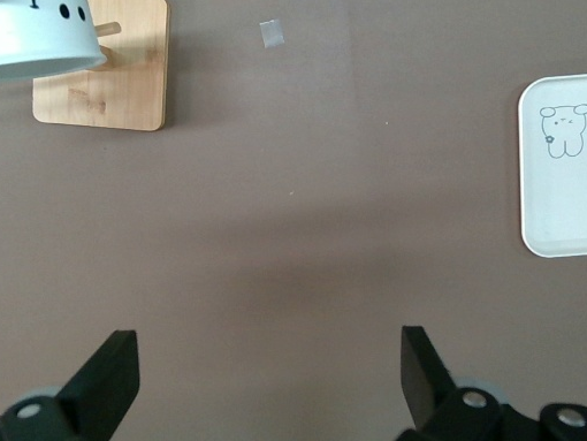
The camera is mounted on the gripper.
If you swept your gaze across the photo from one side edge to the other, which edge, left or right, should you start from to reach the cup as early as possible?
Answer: Left.
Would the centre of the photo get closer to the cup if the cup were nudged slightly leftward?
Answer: No.
